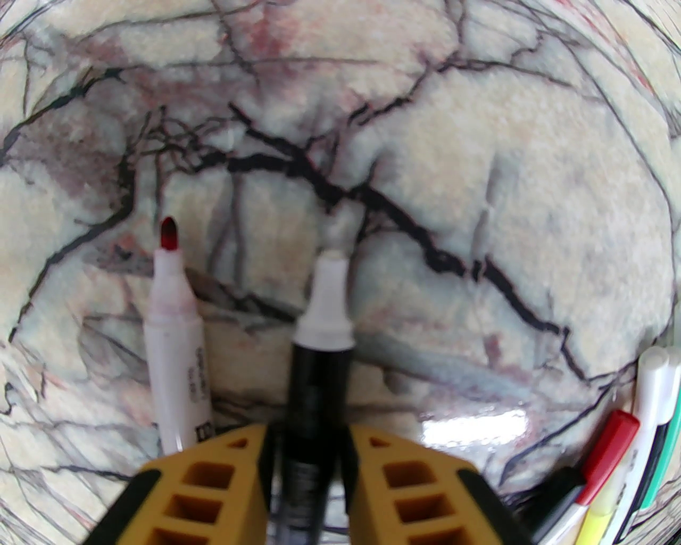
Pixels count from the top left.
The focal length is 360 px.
To line the white-barrelled marker pen seen at x=173, y=324 up with the gripper, the robot's other arm would have to move it in this image to the right.
Vertical direction of the red-tipped pen seen at x=168, y=228 from the white-barrelled marker pen seen at x=173, y=324 in the frame: up
Horizontally, the gripper falls on this side of the red-tipped pen seen at x=168, y=228 in the photo: right
